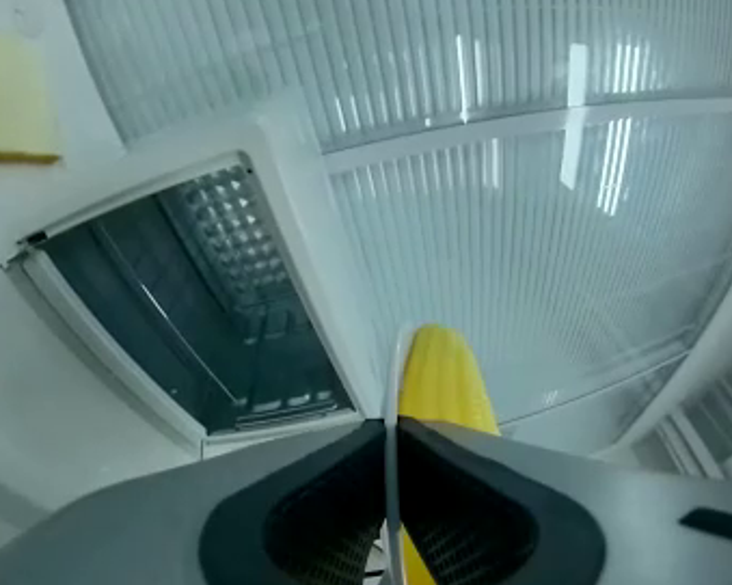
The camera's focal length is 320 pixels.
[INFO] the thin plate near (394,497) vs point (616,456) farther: point (616,456)
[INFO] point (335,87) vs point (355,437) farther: point (335,87)
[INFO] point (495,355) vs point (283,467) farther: point (495,355)
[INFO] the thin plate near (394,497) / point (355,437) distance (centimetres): 3.0
